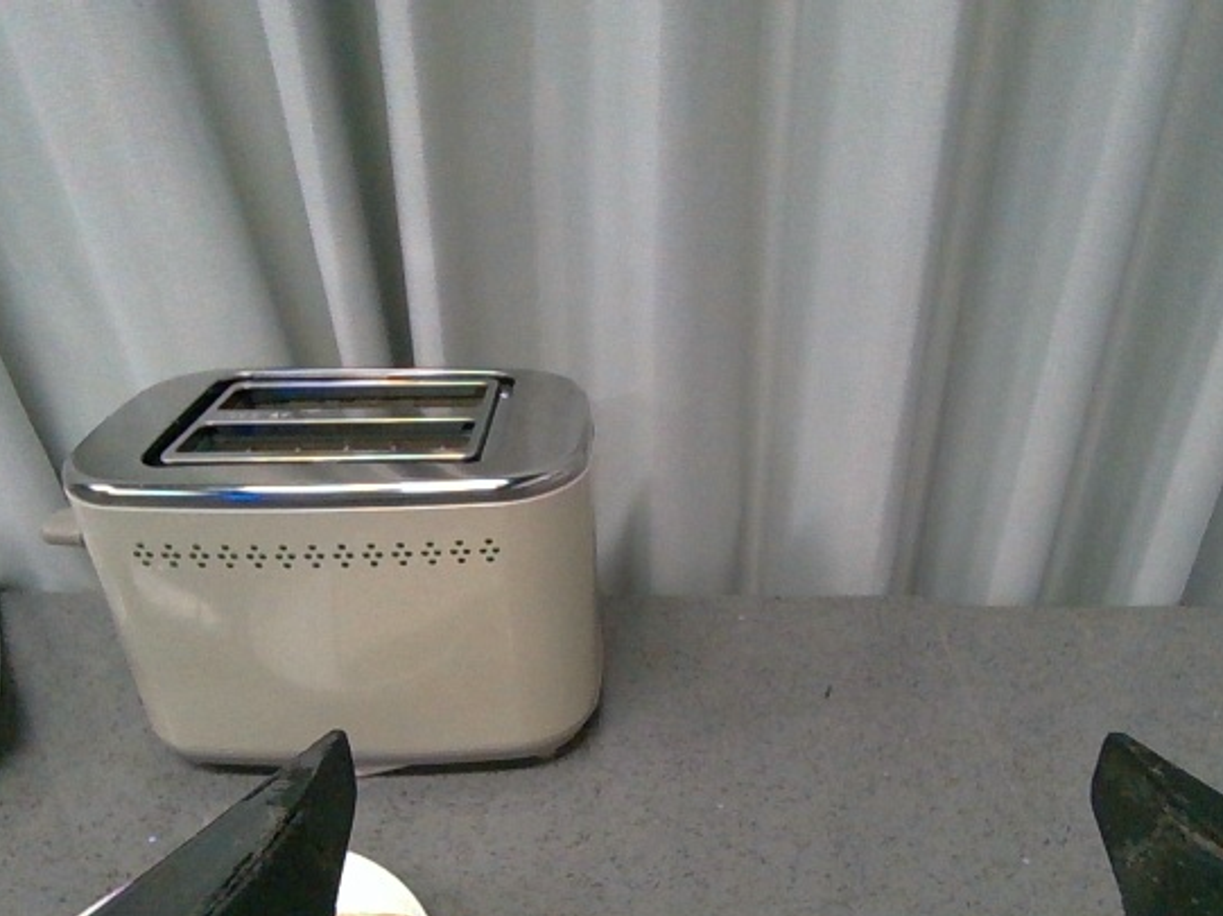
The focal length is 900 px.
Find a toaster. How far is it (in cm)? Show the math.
Location: (331, 548)
Edges: (98, 575), (592, 564)
Apparent size = √((592 - 98)² + (575 - 564)²) = 494 px
Physical size ≈ 23.5 cm
Distance = focal length × physical size / apparent size = 900 × 23.5 / 494 = 42.8 cm
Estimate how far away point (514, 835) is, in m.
0.455
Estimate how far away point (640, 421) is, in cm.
60.6
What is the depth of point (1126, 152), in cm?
49.0
